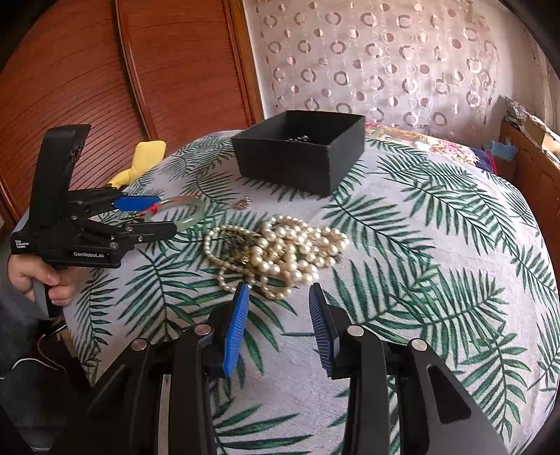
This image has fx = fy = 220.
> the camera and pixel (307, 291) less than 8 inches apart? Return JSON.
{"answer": true}
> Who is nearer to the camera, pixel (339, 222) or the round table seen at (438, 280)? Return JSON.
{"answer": "round table seen at (438, 280)"}
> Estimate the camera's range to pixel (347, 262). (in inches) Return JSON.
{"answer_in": 6.2}
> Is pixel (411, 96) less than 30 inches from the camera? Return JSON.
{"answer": false}
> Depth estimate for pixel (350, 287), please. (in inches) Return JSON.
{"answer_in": 5.6}
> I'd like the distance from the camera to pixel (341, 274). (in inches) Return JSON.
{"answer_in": 5.9}
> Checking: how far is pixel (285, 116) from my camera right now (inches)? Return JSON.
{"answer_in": 11.7}
